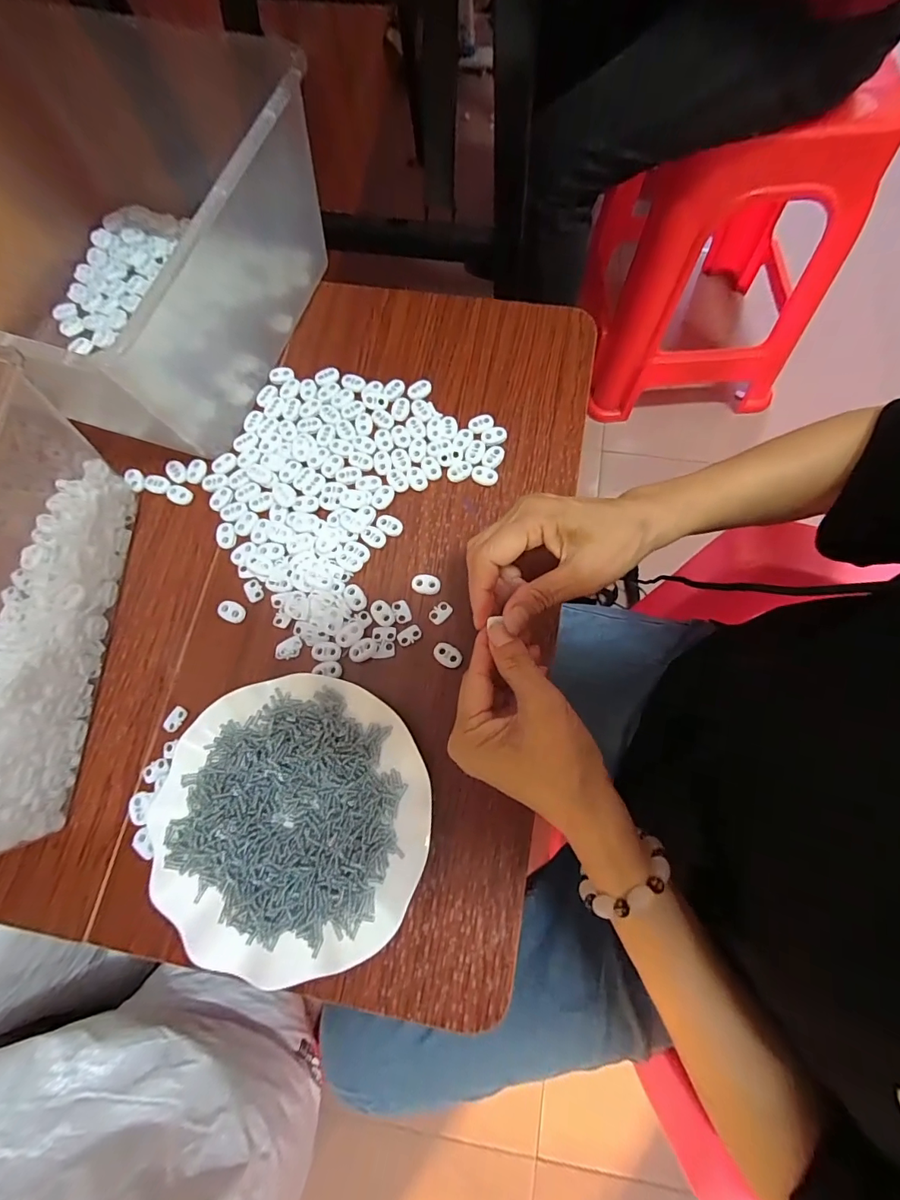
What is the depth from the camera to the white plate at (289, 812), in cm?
32.3
